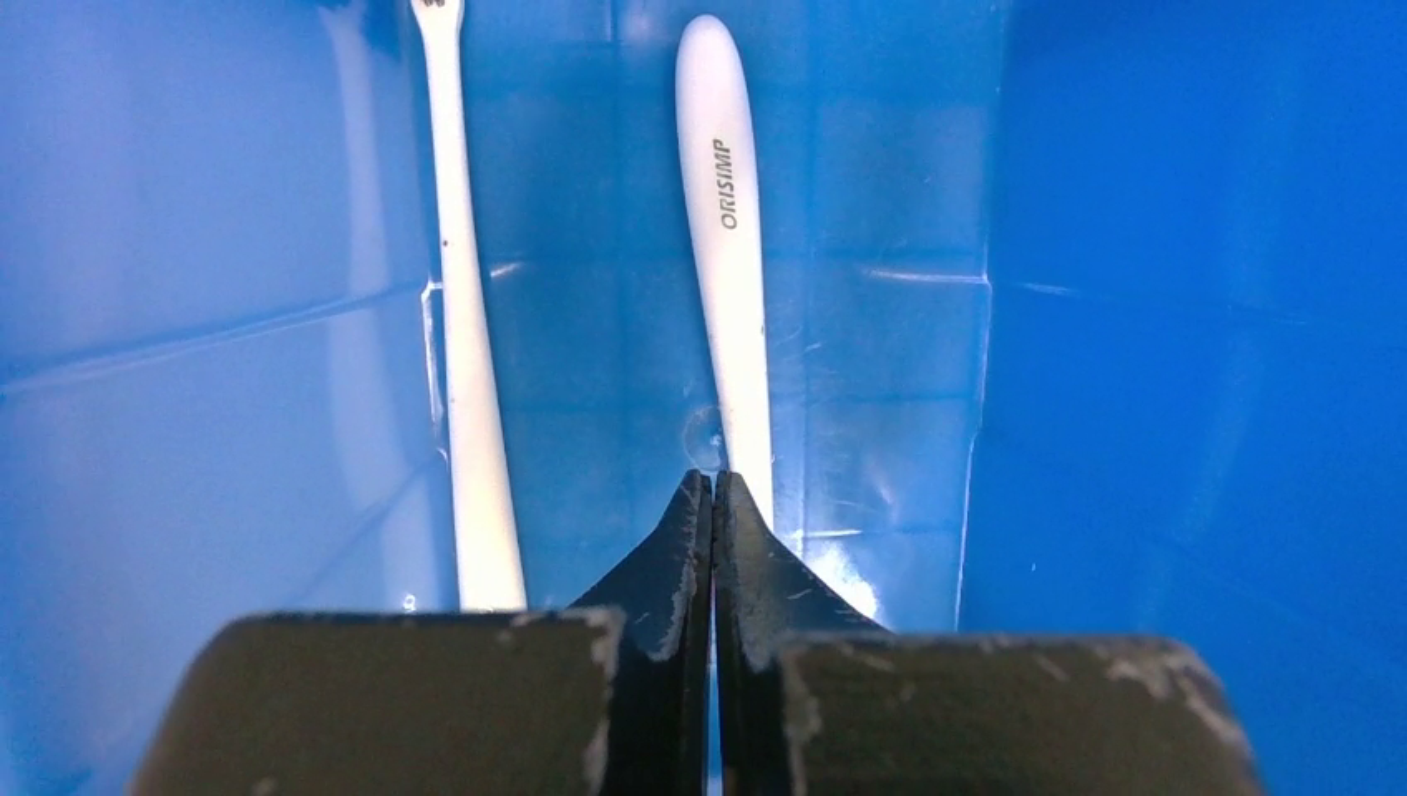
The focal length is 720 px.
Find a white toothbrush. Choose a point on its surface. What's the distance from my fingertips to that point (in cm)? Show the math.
Where the fingertips would meet: pixel (715, 491), depth ≈ 14.9 cm
White toothbrush: pixel (710, 87), depth ≈ 14.4 cm
Forward = object depth − fingertip depth = 14.4 − 14.9 = -0.5 cm
Right of the fingertips ≈ -0.1 cm
Down from the fingertips ≈ -8.2 cm
Distance = √(forward² + right² + down²) = √((-0.5)² + (-0.1)² + (-8.2)²) = 8.2 cm
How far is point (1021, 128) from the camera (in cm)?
15.9
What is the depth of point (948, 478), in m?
0.18
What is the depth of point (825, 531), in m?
0.18
